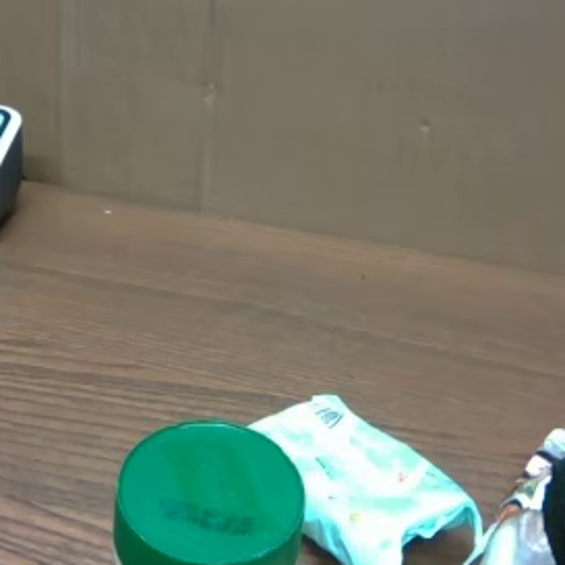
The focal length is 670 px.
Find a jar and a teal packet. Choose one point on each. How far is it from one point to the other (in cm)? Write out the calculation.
Jar: pixel (207, 497), depth ≈ 22.4 cm
Teal packet: pixel (383, 499), depth ≈ 30.2 cm
Offset in the image plane ≈ 8.3 cm
Depth offset = 30.2 - 22.4 = 7.8 cm
Straight-line distance = √(offset in the image plane² + depth offset²) = √(8.3² + 7.8²) = 11.4 cm
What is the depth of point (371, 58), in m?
0.56
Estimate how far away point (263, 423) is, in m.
0.35
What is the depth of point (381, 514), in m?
0.29
